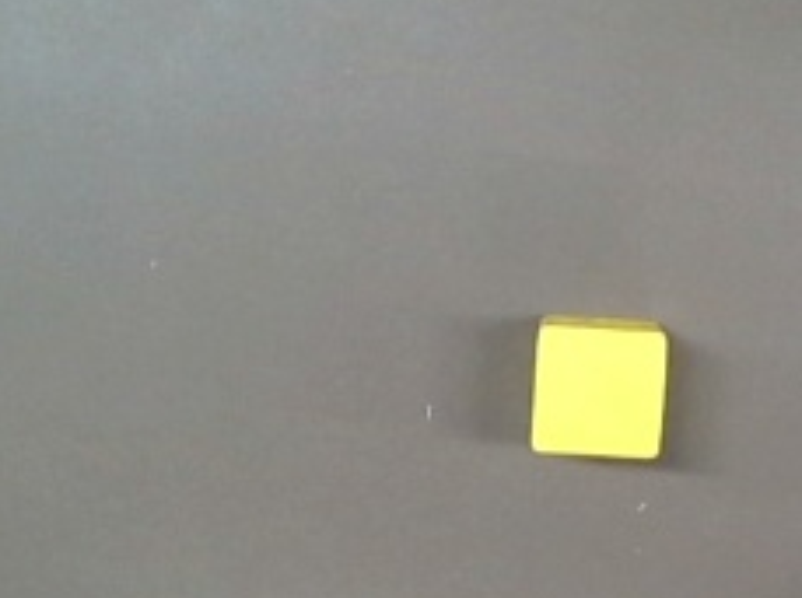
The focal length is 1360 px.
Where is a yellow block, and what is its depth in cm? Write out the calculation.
Location: (604, 368)
Opposite edges: (595, 457), (604, 321)
Apparent size = sqrt((604 - 595)^2 + (457 - 321)^2) = 136 px
Physical size ≈ 5.2 cm
Distance from the camera = focal length * physical size / apparent size = 1360 * 5.2 / 136 = 52.0 cm
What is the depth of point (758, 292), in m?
0.56
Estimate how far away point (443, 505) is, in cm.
57.7
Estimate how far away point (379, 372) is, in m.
0.57
